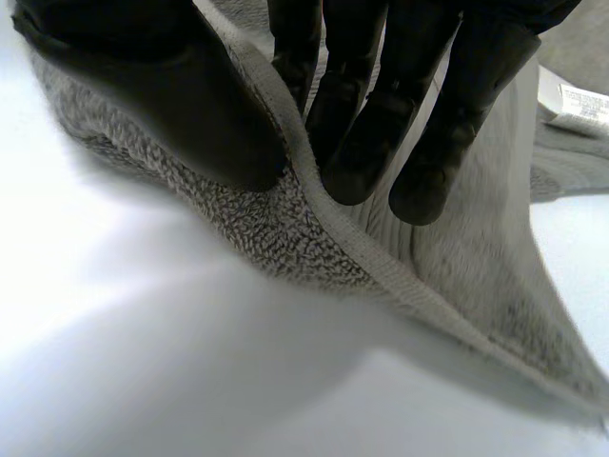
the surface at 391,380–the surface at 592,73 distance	572 millimetres
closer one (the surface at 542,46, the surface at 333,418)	the surface at 333,418
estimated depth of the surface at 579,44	513 millimetres
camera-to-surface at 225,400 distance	147 millimetres
